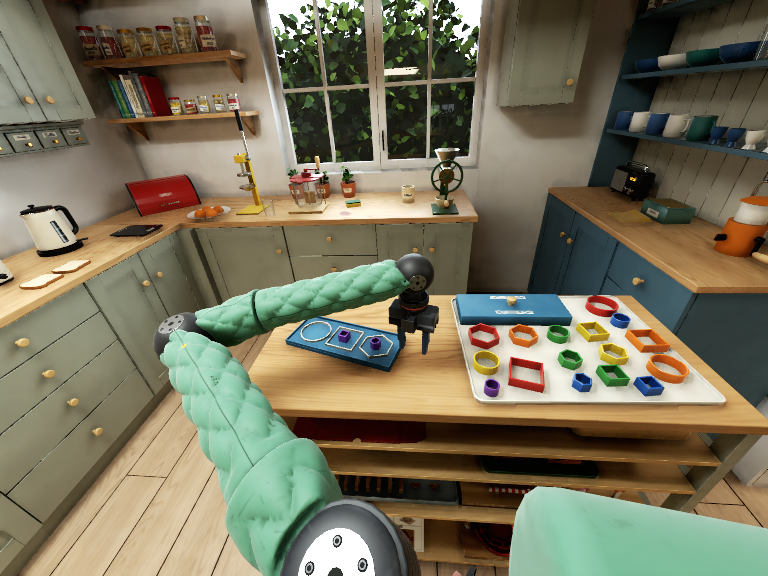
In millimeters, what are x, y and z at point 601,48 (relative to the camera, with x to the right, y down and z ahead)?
(1259, -1386, 1805)

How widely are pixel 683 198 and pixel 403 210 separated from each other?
4.778ft

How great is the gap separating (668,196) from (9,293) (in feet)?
10.268

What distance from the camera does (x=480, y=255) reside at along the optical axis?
2.533 meters

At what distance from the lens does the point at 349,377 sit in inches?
31.67

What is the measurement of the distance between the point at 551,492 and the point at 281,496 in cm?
32.2

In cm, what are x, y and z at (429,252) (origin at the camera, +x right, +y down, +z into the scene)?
(27.8, -21.7, 190.5)

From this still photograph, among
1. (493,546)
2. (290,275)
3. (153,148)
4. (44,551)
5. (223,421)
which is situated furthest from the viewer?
(153,148)

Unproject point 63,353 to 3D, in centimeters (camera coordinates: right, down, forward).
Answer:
(-134.3, 27.4, 130.6)

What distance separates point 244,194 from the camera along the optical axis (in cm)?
242.8

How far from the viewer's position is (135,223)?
1.971m

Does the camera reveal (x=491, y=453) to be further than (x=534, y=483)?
No

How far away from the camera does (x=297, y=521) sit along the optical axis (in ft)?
1.107

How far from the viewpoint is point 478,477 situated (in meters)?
0.831

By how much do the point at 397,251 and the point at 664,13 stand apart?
1.748 meters

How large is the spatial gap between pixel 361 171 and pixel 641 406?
2126mm

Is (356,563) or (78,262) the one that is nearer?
(356,563)

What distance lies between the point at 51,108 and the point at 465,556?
271.4 cm

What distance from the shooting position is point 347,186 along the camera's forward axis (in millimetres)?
2181

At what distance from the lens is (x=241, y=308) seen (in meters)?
0.636

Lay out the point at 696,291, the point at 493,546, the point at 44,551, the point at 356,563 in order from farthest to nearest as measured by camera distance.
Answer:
1. the point at 44,551
2. the point at 493,546
3. the point at 696,291
4. the point at 356,563

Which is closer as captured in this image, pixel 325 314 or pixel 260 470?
pixel 260 470

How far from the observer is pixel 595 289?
158.5 cm
